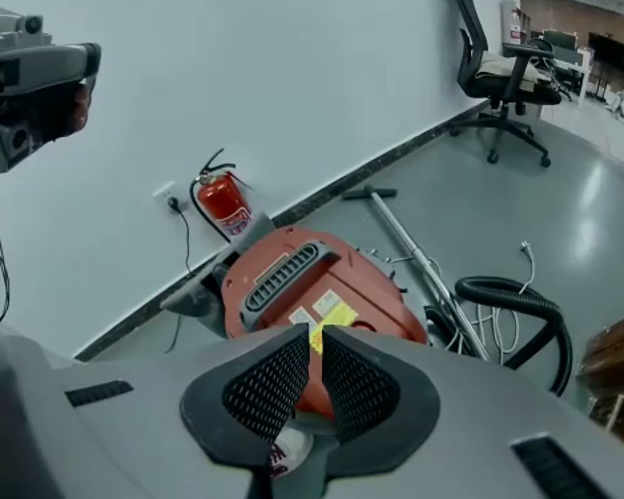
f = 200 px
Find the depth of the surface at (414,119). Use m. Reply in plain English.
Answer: The surface at (414,119) is at a depth of 0.938m.
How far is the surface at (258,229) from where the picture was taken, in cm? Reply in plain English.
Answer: The camera sees the surface at (258,229) at a depth of 38.9cm.
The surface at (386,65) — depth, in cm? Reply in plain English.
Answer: The distance between the lens and the surface at (386,65) is 65.3cm.
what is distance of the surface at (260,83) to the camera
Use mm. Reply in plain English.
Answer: The estimated depth of the surface at (260,83) from the camera is 517mm.
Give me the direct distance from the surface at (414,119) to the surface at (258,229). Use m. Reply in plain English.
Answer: The 3D distance between the surface at (414,119) and the surface at (258,229) comes to 1.140m.
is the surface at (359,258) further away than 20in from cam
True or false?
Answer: false
